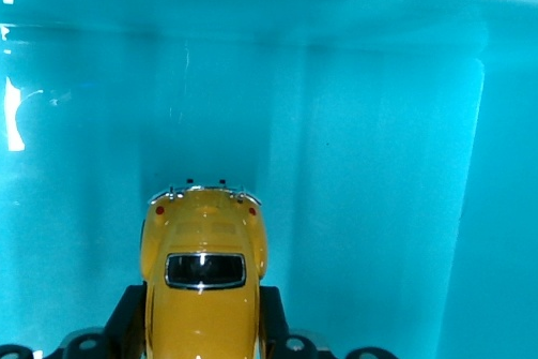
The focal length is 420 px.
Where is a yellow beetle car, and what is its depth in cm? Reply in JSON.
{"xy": [204, 239], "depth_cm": 14.1}
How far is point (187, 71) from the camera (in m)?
0.174
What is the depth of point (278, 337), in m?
0.123
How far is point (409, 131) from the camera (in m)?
0.214
